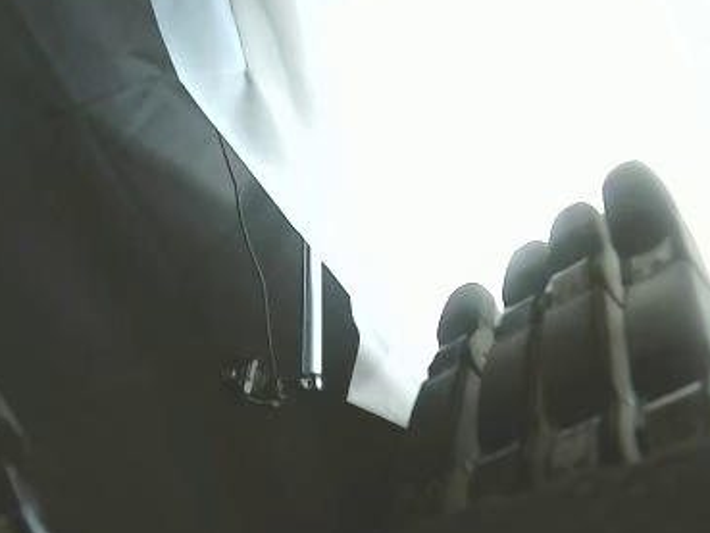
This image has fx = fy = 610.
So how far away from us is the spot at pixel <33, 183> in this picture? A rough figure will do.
73cm
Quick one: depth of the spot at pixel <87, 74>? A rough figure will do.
74cm
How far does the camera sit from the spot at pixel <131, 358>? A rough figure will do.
78cm
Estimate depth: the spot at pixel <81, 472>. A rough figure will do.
77cm
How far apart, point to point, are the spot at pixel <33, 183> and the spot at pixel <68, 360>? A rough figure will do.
21cm
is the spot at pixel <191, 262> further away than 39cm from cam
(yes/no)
yes
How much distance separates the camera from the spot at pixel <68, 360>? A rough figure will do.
76cm
